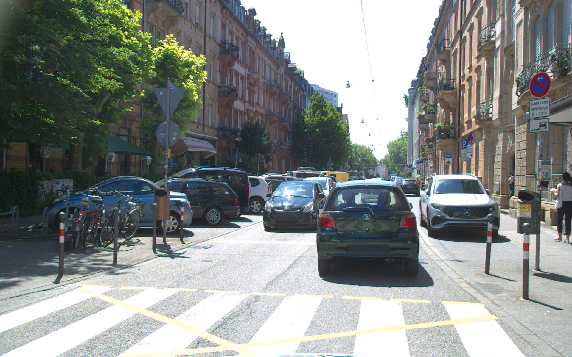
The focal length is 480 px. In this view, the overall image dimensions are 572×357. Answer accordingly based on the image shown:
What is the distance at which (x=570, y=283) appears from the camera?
7035 millimetres

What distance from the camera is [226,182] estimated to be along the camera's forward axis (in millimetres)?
16470

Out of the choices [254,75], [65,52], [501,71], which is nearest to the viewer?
[65,52]

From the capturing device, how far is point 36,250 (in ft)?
30.8

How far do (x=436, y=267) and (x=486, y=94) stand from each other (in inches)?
792

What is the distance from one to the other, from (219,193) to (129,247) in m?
6.76

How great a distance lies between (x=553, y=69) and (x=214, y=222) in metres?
12.0

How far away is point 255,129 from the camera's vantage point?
45107 millimetres

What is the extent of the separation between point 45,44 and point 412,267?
8.67 metres

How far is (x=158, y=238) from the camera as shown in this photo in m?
12.0

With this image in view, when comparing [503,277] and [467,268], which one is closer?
[503,277]

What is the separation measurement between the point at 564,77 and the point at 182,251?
1205cm

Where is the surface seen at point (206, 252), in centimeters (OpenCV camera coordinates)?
(-182, 160, 1046)

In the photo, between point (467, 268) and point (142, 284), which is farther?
point (467, 268)

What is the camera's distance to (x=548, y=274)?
7676 millimetres

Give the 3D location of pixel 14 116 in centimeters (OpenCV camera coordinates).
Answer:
(-791, -162, 1377)

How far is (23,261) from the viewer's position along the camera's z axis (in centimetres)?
836

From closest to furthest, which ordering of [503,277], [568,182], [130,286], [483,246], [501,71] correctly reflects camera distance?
[130,286] < [503,277] < [483,246] < [568,182] < [501,71]

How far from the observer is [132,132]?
1127 inches

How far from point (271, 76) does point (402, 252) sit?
56.2 meters

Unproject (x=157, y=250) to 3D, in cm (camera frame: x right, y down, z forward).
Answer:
(-286, 154, 1034)

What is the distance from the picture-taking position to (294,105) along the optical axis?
251 feet

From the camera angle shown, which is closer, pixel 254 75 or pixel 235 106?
pixel 235 106
